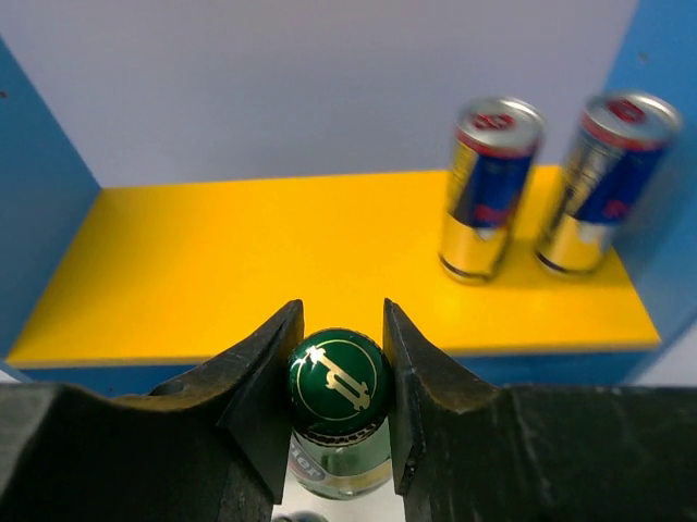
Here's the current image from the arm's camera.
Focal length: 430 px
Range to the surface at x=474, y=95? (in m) 0.538 m
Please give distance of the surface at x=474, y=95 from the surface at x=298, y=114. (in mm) 225 mm
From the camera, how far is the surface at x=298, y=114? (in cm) 55.7 cm
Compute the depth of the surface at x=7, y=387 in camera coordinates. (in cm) 3.4 cm
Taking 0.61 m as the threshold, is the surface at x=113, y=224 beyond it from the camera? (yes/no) No
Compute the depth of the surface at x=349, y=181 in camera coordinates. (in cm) 42.8 cm
